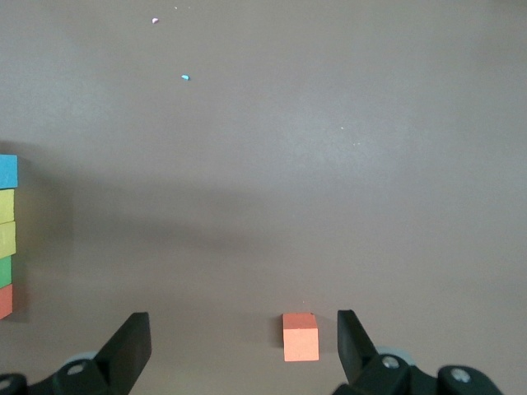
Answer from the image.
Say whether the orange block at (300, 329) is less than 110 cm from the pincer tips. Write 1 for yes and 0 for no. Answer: 1
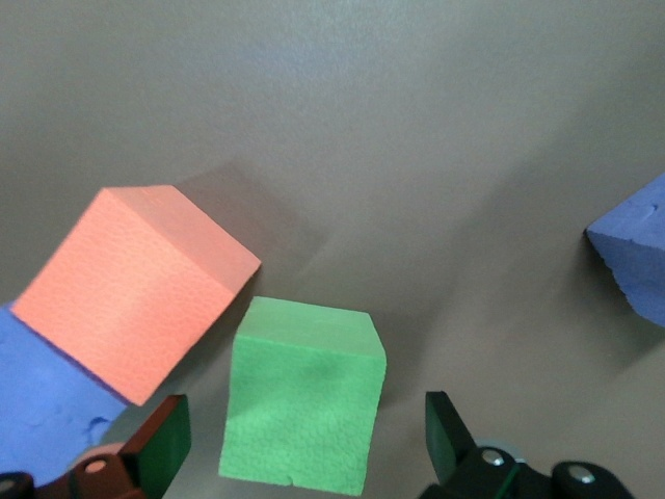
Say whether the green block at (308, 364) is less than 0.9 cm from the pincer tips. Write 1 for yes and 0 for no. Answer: 0
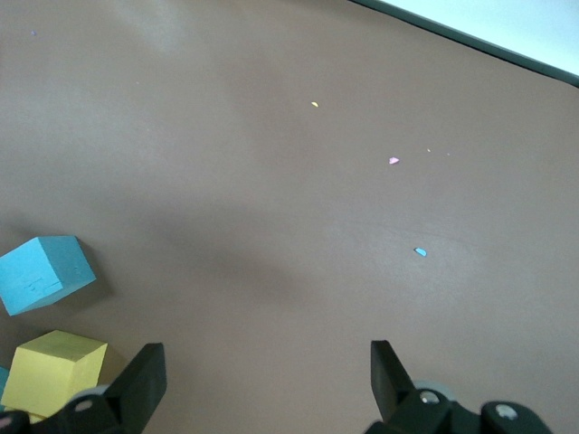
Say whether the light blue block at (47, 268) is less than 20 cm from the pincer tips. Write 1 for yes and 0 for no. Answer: 0
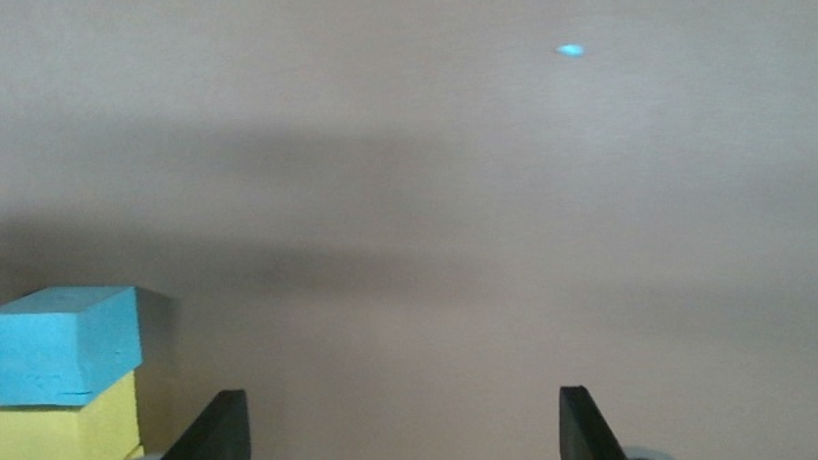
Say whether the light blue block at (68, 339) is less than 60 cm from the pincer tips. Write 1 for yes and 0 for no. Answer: 1
